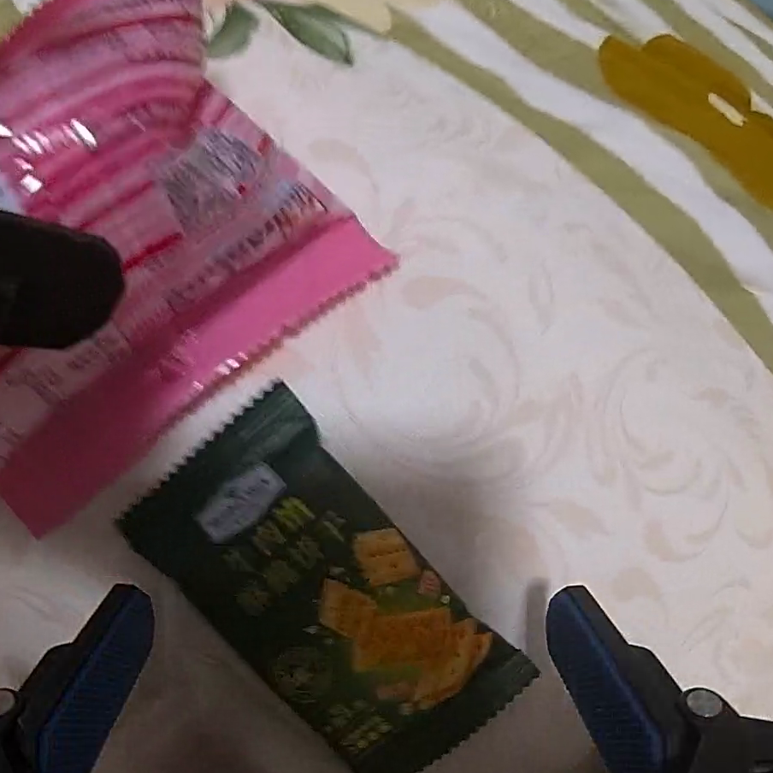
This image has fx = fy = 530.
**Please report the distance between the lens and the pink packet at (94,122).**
7.2 centimeters

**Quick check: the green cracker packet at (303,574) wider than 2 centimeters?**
yes

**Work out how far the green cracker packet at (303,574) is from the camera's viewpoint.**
11.4 centimeters

